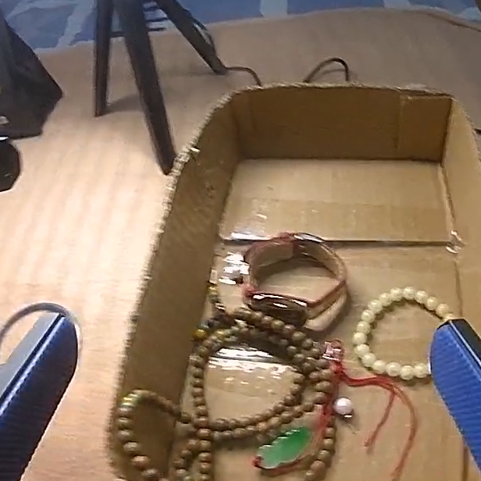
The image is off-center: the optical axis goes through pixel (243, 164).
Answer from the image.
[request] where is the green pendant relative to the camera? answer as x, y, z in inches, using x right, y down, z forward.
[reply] (0.7, 5.3, 8.5)
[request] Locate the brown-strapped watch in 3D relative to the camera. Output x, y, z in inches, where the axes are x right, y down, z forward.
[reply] (1.5, 2.9, 10.3)
